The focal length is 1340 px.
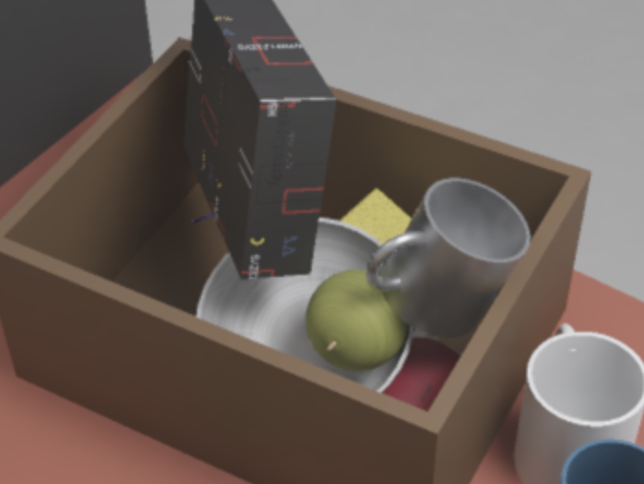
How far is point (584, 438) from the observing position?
101.6 cm

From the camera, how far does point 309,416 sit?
991 millimetres

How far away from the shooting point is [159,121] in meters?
1.235

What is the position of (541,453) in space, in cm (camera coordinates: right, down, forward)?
(17.2, 16.5, 105.3)

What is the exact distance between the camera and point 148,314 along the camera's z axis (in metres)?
1.007

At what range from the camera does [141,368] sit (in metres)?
1.065

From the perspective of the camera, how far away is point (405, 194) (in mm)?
1215

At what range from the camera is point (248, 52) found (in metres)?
1.029

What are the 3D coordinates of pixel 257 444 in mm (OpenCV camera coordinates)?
(-51, 159, 1054)

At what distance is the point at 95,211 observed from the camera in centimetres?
118.3

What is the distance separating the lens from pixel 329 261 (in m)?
1.140
